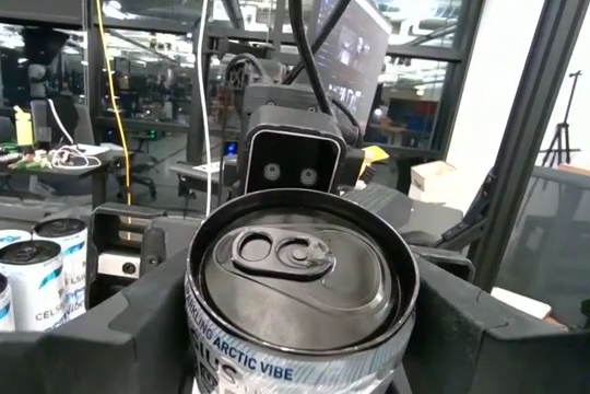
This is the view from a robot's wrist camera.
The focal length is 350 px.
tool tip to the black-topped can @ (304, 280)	3.1 centimeters.
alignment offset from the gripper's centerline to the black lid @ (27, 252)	21.7 centimeters left / 10.2 centimeters down.
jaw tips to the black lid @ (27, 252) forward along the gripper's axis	19.5 centimeters.
